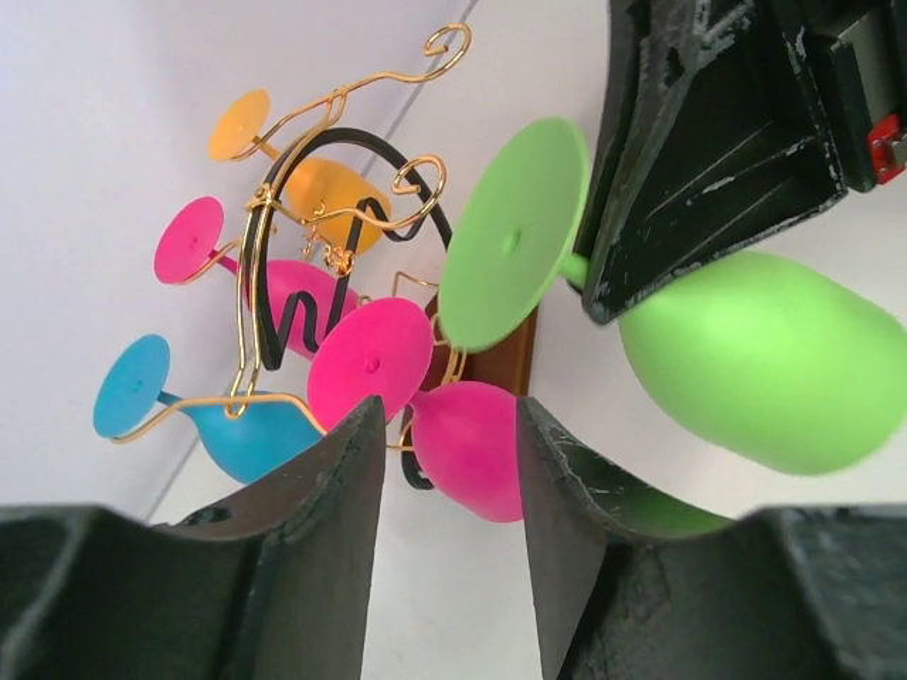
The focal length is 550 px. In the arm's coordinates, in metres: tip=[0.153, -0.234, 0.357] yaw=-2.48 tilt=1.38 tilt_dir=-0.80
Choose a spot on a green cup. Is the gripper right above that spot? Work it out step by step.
Green cup: at (767, 357)
Spot straight below the gripper: (681, 542)
Offset right in the picture ≈ 0.080 m
Offset up in the picture ≈ 0.028 m
Picture right, in the arm's axes = (cos(yaw), sin(yaw)) = (cos(-2.48), sin(-2.48)) = (-0.789, -0.614)
Picture up, in the arm's axes = (-sin(yaw), cos(yaw)) = (0.614, -0.789)
Move = offset right × picture right + offset up × picture up = 0.080 × (-0.789, -0.614) + 0.028 × (0.614, -0.789) = (-0.046, -0.071) m
Goal = tip + move = (0.153, -0.234) + (-0.046, -0.071) = (0.107, -0.305) m
Distance to move = √((-0.046)² + (-0.071)²) = 0.085 m
Lined up (within 0.02 m)? 0.085 ≥ 0.02, so no
